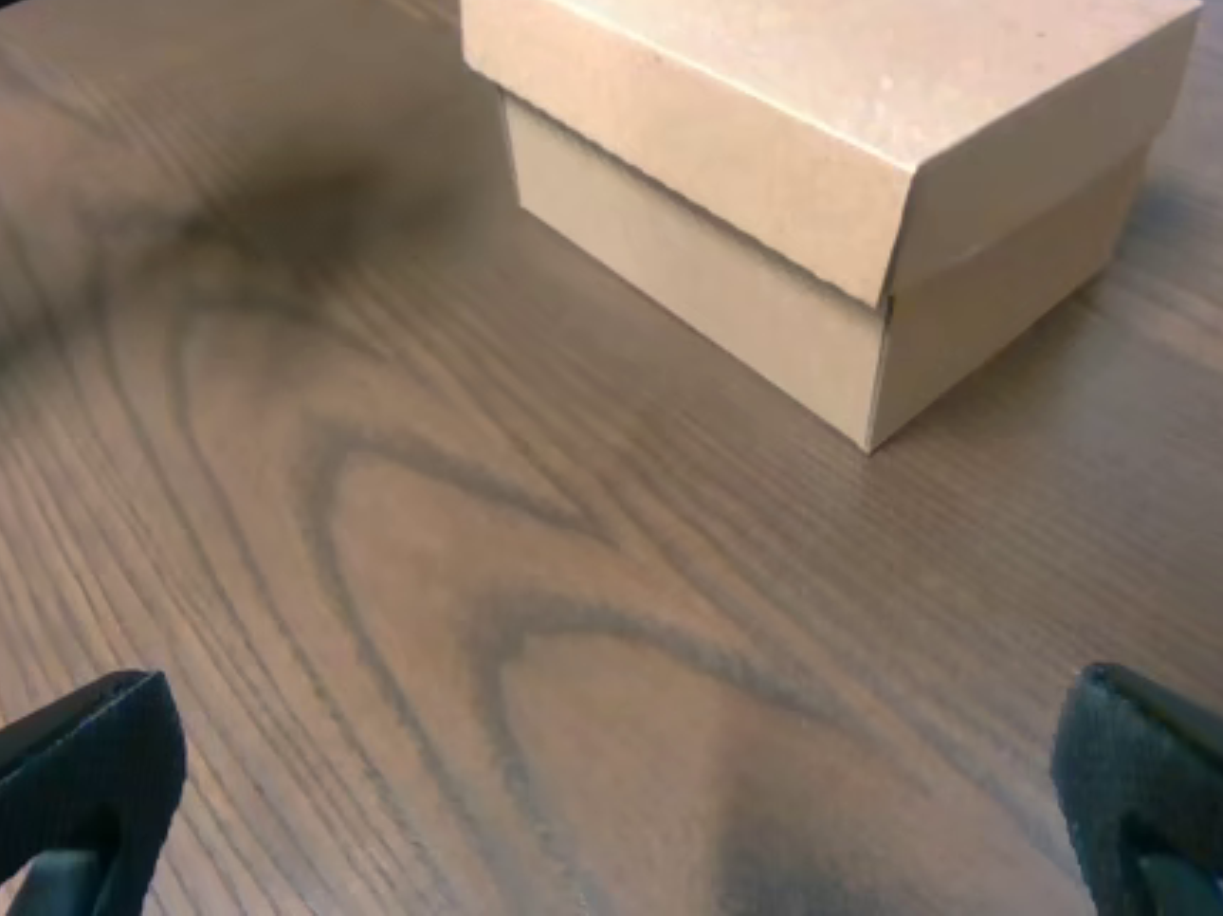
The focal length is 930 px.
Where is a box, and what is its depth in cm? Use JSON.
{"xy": [837, 100], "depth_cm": 23.3}
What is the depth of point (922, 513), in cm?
27.0
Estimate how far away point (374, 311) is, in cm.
35.8
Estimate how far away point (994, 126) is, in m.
0.223
